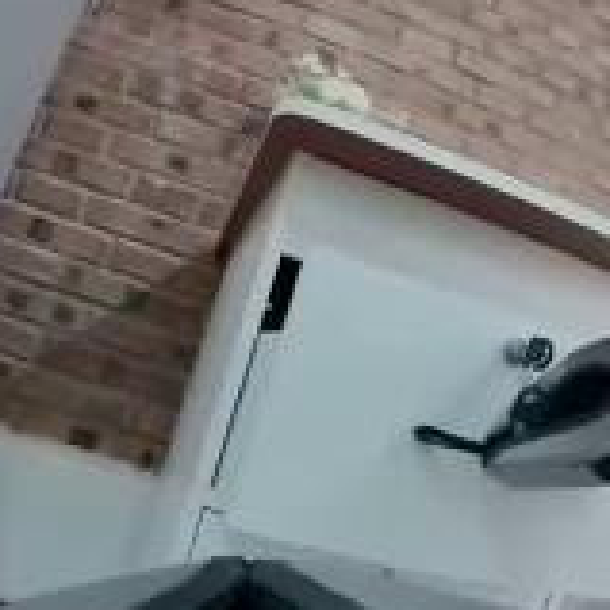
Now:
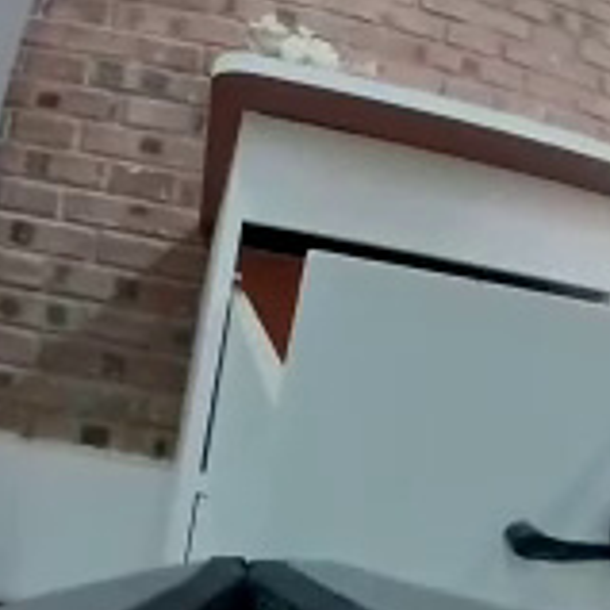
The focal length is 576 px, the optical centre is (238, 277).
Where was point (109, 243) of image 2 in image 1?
[124, 252]
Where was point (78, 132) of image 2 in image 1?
[109, 139]
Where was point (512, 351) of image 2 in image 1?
moved
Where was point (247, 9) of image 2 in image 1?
[289, 44]
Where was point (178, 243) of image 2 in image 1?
[191, 261]
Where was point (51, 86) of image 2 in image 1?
[89, 90]
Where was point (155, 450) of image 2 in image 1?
[141, 460]
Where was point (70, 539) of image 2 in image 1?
[46, 536]
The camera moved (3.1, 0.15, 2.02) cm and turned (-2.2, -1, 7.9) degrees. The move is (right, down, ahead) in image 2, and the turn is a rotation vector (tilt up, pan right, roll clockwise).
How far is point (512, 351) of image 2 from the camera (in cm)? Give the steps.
Same point in image 1: it moved, so can't triangulate
Estimated depth ≈ 20.4 cm
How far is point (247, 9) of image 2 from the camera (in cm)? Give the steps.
Same point in image 1: (289, 44)
Lens distortion: too large to triangulate
Estimated depth ≈ 98.9 cm
